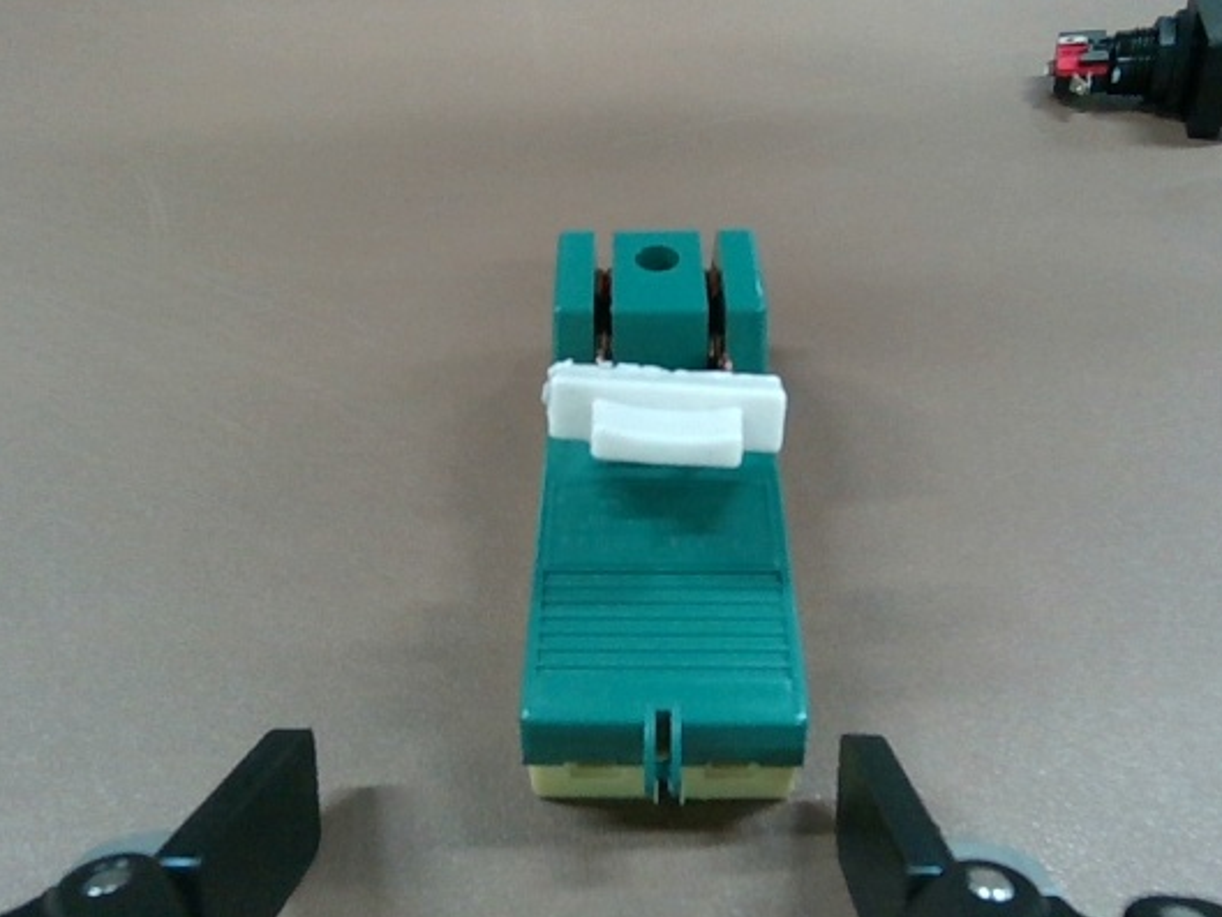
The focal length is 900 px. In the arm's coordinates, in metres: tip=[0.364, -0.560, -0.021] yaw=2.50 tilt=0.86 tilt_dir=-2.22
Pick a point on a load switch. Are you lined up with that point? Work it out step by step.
Load switch: at (661, 576)
Spot straight below the gripper: (577, 785)
Offset right in the image: about 0.015 m
Offset up in the image: about 0.016 m
Image right, in the arm's axes = (cos(yaw), sin(yaw)) = (cos(2.50), sin(2.50)) = (-0.801, 0.598)
Image up, in the arm's axes = (-sin(yaw), cos(yaw)) = (-0.598, -0.801)
Move = offset right * image right + offset up * image up = 0.015 * (-0.801, 0.598) + 0.016 * (-0.598, -0.801) = (-0.022, -0.004) m
Target = tip + move = (0.364, -0.560) + (-0.022, -0.004) = (0.342, -0.564) m
Distance to move = sqrt((-0.022)^2 + (-0.004)^2) = 0.022 m
Lined up (within 0.02 m)? 0.022 >= 0.02, so no
